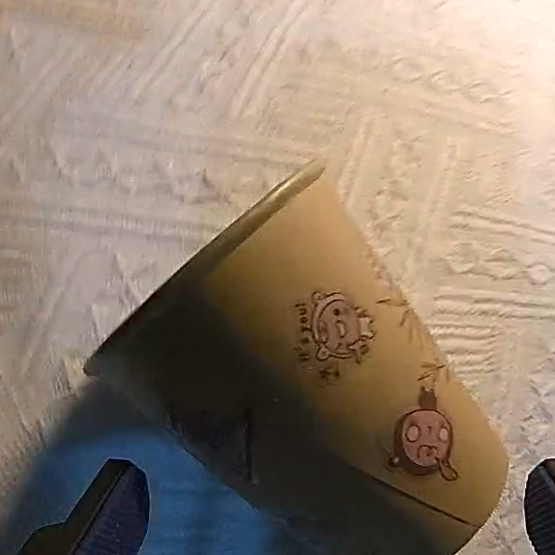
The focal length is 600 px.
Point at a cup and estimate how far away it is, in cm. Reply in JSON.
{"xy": [316, 387], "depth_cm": 11.0}
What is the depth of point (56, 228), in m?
0.162
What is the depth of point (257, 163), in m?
0.186
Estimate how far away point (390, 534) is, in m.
0.122
